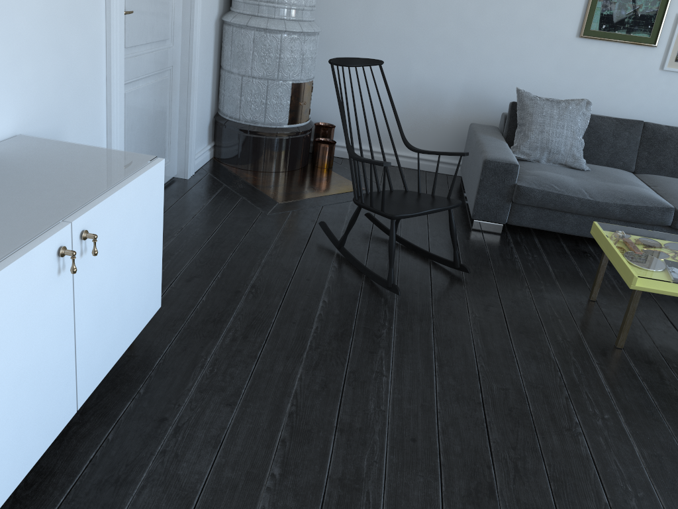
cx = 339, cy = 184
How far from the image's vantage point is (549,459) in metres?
1.94

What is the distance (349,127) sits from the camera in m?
3.16

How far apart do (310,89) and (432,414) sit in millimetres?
2801

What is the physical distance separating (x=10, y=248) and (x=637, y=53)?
8.24 m

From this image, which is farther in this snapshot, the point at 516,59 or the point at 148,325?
the point at 516,59

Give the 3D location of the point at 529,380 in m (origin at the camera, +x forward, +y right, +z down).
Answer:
(2.34, 0.76, 0.78)

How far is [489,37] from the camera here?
14.6 feet

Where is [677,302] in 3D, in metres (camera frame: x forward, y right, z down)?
(3.15, 1.82, 0.63)

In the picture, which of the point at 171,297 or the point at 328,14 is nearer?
the point at 171,297

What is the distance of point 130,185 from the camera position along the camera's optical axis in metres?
1.84

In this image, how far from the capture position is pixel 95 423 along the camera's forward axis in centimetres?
184

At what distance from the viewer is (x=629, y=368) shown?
8.22ft

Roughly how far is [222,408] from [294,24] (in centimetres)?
278

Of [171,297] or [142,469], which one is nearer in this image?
[142,469]

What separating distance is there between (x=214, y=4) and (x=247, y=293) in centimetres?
224

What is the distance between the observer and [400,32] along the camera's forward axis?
4.51 metres

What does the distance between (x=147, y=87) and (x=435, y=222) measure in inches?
76.8

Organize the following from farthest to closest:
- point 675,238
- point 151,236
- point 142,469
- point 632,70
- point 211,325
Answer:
1. point 675,238
2. point 632,70
3. point 211,325
4. point 151,236
5. point 142,469

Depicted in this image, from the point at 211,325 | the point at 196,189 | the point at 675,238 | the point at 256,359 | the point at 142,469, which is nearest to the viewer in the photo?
the point at 142,469

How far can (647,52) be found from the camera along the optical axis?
4.34 metres

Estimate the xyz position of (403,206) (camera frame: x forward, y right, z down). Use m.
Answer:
(2.93, 0.32, 0.11)

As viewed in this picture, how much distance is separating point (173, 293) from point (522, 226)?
238cm

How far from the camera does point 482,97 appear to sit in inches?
181
